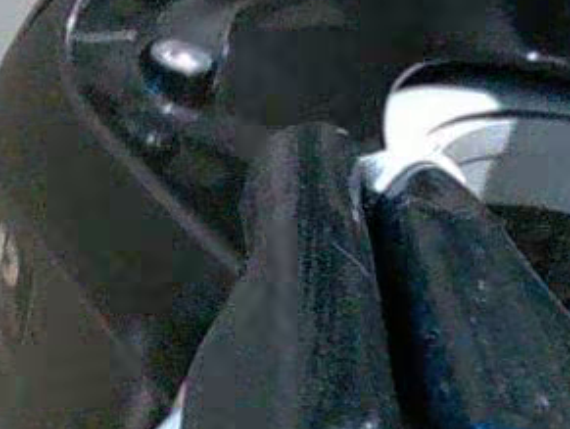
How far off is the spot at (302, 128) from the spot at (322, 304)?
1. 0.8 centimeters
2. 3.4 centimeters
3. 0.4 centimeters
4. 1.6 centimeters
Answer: 2.
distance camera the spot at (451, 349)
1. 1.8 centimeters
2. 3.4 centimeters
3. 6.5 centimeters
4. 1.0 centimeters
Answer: 3.
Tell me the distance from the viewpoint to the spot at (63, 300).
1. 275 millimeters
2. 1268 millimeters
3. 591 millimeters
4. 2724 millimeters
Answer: 1.
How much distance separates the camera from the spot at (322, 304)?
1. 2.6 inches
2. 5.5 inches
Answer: 1.
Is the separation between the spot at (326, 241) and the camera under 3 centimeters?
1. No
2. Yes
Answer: 1.
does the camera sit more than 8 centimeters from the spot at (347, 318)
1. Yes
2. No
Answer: 2.
